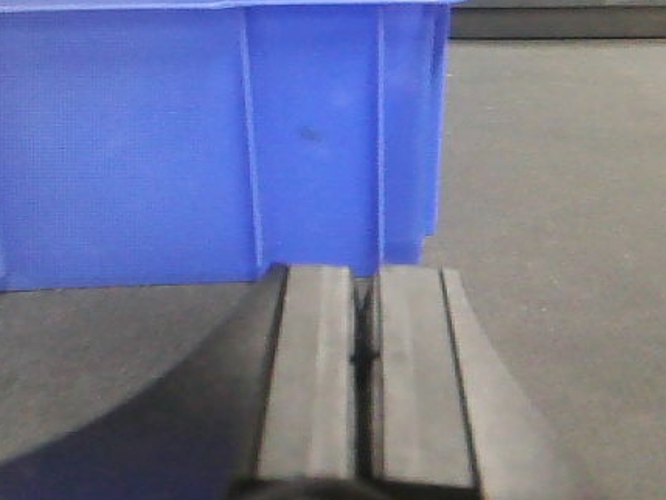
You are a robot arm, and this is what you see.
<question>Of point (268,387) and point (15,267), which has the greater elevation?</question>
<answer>Point (268,387)</answer>
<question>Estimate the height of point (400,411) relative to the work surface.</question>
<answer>Approx. 15.9 centimetres</answer>
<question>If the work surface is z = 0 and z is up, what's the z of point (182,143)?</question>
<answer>Approx. 8.4 centimetres</answer>
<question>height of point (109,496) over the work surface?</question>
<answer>Approx. 16.7 centimetres</answer>
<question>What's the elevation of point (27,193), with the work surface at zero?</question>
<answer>Approx. 5.9 centimetres</answer>
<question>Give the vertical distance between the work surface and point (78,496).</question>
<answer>Approx. 16.7 centimetres</answer>
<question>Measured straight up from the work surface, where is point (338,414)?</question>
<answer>Approx. 16.0 centimetres</answer>
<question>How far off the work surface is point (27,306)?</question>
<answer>Approx. 0.0 centimetres</answer>
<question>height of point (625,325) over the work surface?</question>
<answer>Approx. 0.0 centimetres</answer>
